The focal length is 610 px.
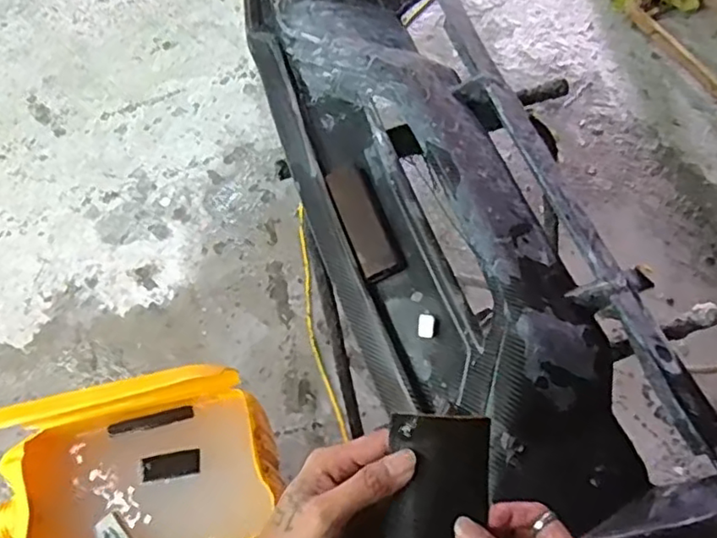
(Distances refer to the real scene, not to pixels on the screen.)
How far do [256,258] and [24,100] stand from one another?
3.188 ft

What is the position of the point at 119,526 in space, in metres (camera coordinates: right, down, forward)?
(-0.367, 0.396, 0.944)

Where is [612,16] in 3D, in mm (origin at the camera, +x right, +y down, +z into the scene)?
(899, -893, 2172)

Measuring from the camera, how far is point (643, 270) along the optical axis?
1698 mm

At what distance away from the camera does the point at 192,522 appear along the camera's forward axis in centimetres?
96.1

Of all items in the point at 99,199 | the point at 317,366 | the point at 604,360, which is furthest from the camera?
the point at 99,199

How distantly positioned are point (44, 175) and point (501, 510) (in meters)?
1.826

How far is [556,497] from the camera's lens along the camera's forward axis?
2.023 feet

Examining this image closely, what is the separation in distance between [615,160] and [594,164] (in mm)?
68

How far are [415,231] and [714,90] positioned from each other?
1.789m

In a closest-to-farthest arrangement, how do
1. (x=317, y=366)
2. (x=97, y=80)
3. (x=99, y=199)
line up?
(x=317, y=366) → (x=99, y=199) → (x=97, y=80)

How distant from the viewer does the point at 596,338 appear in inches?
27.85

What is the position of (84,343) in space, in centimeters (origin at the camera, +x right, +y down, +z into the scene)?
(-70.2, 19.0, 157.6)

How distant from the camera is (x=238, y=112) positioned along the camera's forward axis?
1.930 metres

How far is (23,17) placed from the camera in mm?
2124

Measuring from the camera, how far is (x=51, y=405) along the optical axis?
0.797m

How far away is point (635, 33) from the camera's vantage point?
212.4cm

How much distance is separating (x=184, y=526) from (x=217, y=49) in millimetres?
1568

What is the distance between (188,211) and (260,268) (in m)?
0.292

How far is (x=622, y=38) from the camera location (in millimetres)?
2117

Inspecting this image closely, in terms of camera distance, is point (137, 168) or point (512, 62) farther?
point (512, 62)

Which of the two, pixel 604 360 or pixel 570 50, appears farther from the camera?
pixel 570 50

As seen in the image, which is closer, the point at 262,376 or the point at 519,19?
the point at 262,376
